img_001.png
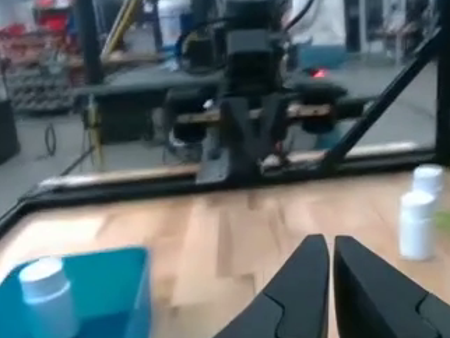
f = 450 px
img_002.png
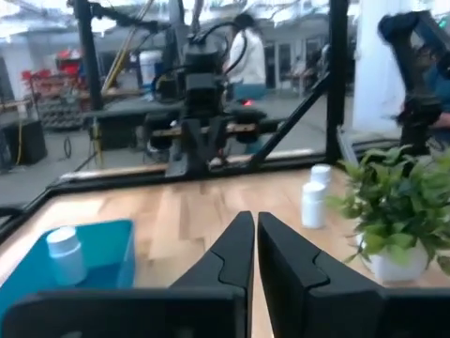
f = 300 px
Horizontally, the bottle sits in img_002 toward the left.
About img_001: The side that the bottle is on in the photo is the left.
